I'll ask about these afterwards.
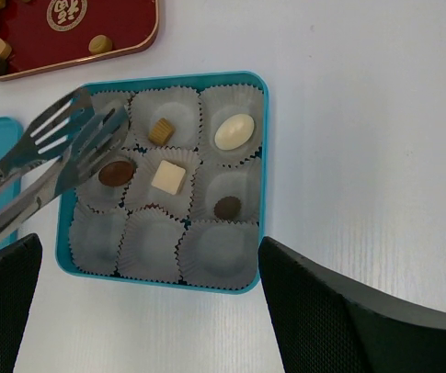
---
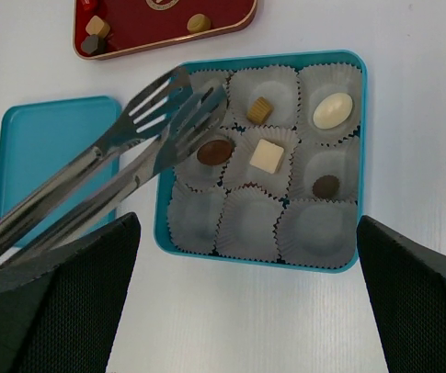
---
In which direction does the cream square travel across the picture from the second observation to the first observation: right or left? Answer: Left
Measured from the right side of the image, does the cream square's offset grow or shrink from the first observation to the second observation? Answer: Shrink
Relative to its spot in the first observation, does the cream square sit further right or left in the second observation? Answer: Right
